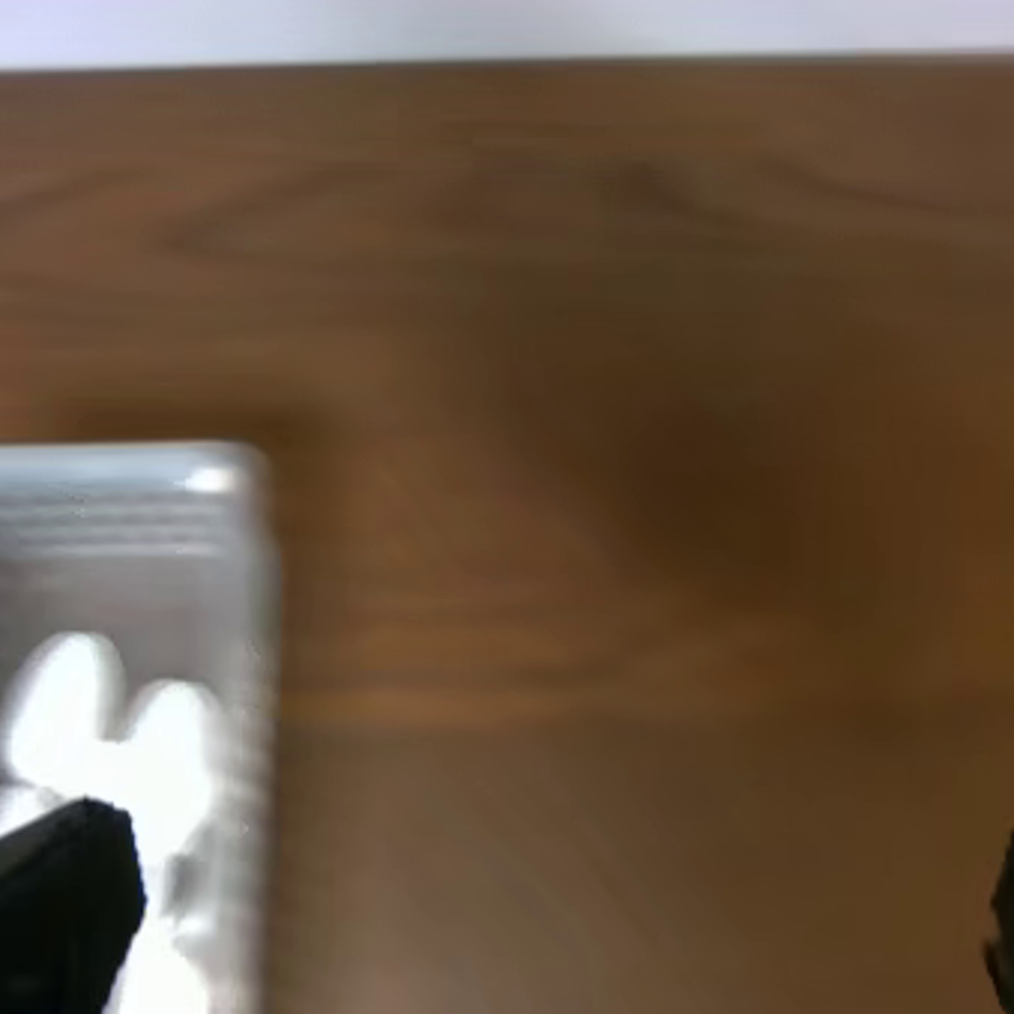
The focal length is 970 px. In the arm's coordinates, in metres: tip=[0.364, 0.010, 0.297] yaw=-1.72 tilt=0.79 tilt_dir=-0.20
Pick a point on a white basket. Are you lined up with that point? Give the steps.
White basket: pixel (19, 542)
Going straight down, the gripper lands at: (521, 900)
Gap right in the image ≈ -0.206 m
Gap up in the image ≈ 0.134 m
Image right, in the arm's axes = (cos(yaw), sin(yaw)) = (cos(-1.72), sin(-1.72)) = (-0.149, -0.989)
Image up, in the arm's axes = (-sin(yaw), cos(yaw)) = (0.989, -0.149)
Move = gap right * image right + gap up * image up = -0.206 * (-0.149, -0.989) + 0.134 * (0.989, -0.149) = (0.163, 0.184) m
Goal = tip + move = (0.364, 0.010) + (0.163, 0.184) = (0.527, 0.194) m
Distance to move = sqrt(0.163^2 + 0.184^2) = 0.246 m
Lined up (within 0.02 m)? 0.246 >= 0.02, so no
